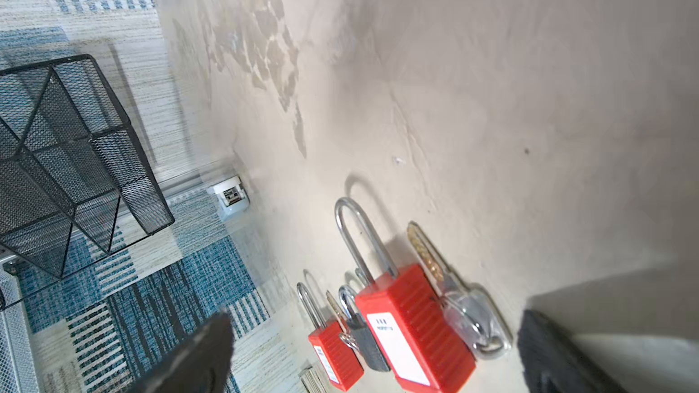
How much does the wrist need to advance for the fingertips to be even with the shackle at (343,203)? 0.062 meters.
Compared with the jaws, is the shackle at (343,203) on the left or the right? Left, no doubt.
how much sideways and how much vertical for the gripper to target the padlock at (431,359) Just 0.022 meters to the right and 0.031 meters down.
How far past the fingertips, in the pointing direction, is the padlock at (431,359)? Close to 0.011 meters.
